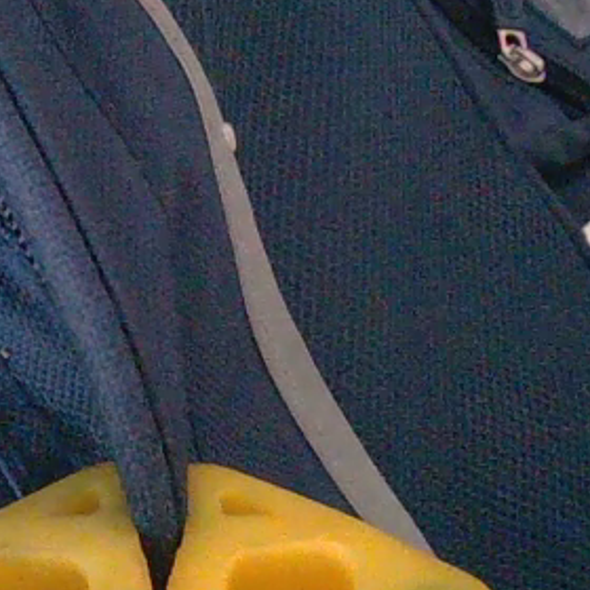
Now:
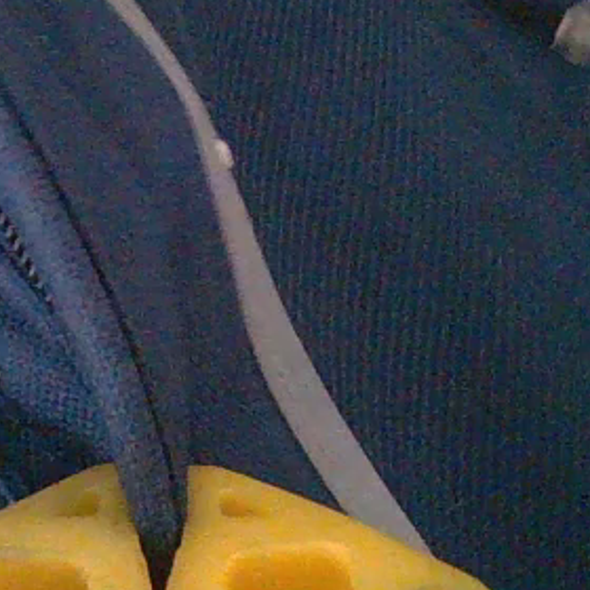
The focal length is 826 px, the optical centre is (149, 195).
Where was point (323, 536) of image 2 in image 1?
on the gripper
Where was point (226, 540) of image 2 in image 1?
on the gripper
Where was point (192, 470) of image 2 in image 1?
on the gripper
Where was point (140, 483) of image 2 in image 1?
on the gripper
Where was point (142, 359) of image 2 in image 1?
on the gripper
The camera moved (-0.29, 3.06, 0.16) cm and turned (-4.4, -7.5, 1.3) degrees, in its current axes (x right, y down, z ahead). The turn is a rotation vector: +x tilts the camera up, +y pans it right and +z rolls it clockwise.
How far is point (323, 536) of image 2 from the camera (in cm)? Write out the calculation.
Same point in image 1: it moves with the camera, so can't triangulate
Estimated depth: about 7.2 cm
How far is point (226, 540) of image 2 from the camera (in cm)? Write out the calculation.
Same point in image 1: it moves with the camera, so can't triangulate
Estimated depth: about 7.2 cm
